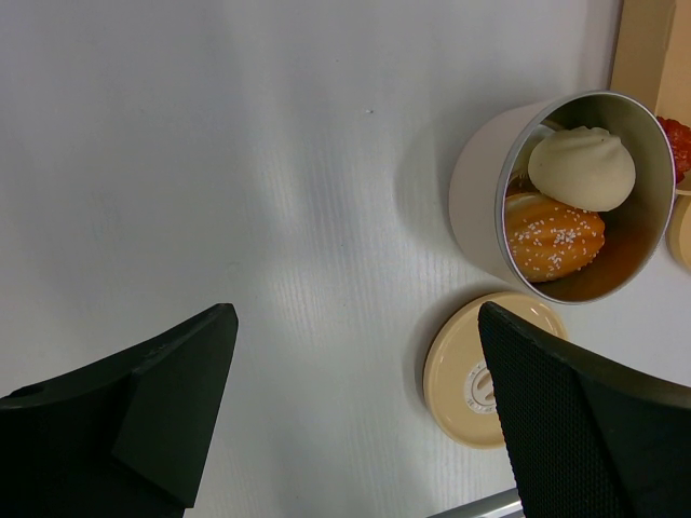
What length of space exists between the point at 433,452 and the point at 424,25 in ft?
0.947

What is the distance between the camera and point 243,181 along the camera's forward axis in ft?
0.775

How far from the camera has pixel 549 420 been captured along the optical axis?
95 millimetres

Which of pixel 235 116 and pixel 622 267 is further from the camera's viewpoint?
pixel 622 267

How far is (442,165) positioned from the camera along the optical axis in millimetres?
266

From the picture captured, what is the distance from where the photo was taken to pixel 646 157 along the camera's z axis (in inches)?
9.49

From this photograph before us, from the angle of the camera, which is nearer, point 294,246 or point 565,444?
point 565,444

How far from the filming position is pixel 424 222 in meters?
0.271

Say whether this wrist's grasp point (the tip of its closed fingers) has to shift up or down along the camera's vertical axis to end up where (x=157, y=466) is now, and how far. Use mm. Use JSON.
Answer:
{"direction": "down", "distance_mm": 27}

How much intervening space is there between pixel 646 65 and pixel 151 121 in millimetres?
293

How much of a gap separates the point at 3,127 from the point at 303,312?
0.179 metres

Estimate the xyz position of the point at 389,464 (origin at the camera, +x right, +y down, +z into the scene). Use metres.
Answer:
(0.027, 0.148, 0.302)

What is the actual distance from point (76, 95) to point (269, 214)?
4.38 inches

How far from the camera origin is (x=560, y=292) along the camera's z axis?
0.246m

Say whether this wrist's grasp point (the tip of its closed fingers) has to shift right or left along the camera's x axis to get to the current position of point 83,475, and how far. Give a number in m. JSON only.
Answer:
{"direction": "left", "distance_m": 0.046}

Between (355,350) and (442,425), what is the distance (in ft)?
0.270

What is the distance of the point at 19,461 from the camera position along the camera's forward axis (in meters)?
0.058

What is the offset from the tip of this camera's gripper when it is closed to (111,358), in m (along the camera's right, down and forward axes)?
(-0.056, 0.004, -0.053)

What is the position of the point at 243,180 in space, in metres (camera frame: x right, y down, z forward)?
(-0.060, -0.044, 0.236)

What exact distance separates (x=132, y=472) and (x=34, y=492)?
0.022m

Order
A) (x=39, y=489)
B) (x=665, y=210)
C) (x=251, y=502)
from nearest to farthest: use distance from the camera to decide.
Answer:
(x=39, y=489) < (x=665, y=210) < (x=251, y=502)

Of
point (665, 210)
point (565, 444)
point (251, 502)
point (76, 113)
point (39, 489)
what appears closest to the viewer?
point (39, 489)

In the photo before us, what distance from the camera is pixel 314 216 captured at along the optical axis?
0.251 metres

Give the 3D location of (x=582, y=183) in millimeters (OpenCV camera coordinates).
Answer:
(129, -42, 234)

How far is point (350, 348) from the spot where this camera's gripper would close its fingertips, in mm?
131

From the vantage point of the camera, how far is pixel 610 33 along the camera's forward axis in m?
0.278

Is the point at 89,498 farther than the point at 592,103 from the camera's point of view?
No
